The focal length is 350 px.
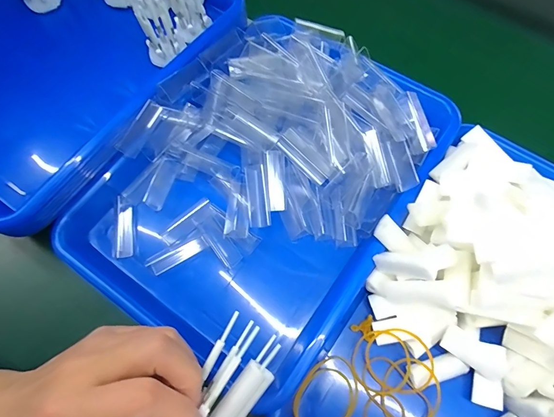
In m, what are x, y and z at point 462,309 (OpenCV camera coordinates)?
(0.138, 0.075, 0.259)

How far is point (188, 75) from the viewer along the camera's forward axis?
1.155 feet

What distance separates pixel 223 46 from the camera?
37.1 centimetres

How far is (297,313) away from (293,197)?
10.3 cm

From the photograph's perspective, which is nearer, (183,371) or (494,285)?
(183,371)

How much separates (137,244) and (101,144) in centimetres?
9.5

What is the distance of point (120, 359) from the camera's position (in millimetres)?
187

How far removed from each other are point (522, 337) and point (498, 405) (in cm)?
5.4

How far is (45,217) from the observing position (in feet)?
1.01

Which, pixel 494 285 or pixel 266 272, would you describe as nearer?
pixel 494 285

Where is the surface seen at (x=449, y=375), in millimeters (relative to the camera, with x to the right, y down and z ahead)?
(136, 132, 275)

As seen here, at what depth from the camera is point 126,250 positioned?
1.062 ft

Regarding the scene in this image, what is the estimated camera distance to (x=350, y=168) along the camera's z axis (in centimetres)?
32.1

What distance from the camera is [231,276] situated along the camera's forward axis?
31.5cm

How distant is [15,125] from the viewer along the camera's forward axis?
467 mm

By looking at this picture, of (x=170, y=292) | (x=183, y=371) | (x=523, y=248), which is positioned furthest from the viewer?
(x=170, y=292)

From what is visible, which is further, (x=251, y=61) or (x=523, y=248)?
(x=251, y=61)

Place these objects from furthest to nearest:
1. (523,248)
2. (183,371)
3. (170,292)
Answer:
(170,292), (523,248), (183,371)

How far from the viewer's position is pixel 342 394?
0.919ft

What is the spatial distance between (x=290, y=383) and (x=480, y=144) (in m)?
0.25

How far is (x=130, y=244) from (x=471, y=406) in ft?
1.03

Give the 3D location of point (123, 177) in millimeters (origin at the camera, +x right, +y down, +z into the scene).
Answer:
(-146, -29, 339)

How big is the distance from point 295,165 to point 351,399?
202mm
